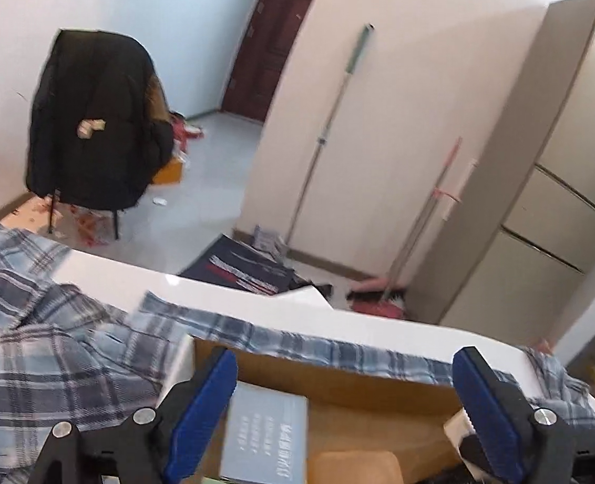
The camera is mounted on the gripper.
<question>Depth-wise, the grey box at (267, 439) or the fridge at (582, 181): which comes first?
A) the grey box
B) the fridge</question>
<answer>A</answer>
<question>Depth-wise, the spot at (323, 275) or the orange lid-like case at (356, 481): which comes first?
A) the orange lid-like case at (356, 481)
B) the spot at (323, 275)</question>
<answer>A</answer>
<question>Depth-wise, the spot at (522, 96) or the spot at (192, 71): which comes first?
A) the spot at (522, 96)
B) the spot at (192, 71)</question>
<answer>A</answer>
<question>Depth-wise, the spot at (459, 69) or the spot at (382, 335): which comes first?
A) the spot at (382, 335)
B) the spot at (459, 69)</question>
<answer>A</answer>
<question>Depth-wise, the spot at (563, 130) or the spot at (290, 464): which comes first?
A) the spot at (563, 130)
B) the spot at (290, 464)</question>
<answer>B</answer>
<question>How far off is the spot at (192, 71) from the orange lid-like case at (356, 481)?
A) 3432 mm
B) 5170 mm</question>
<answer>A</answer>
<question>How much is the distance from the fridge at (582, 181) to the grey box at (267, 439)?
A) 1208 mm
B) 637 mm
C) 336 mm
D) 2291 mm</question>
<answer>A</answer>
